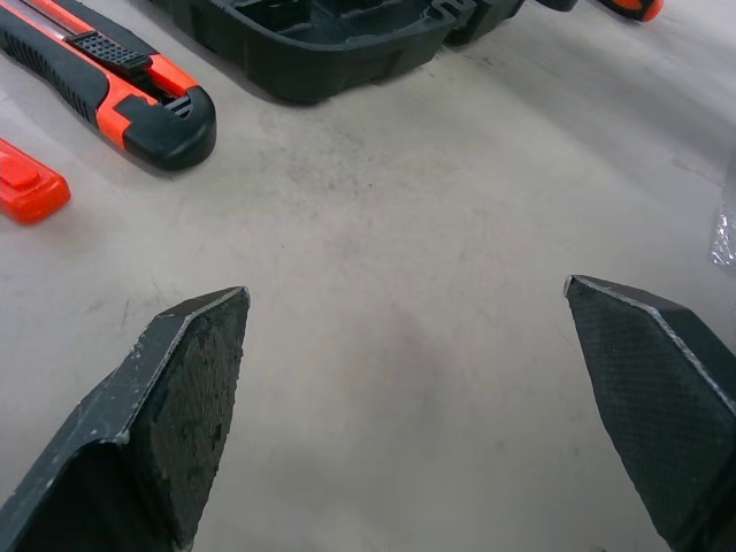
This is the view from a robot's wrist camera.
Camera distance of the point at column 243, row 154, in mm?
163mm.
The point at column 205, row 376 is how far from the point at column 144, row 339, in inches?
0.5in.
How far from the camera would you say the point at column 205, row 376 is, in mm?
75mm.
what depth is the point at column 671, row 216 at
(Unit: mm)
228mm.
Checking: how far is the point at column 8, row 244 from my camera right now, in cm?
12.1cm.
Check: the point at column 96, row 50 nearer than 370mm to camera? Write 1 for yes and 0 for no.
1
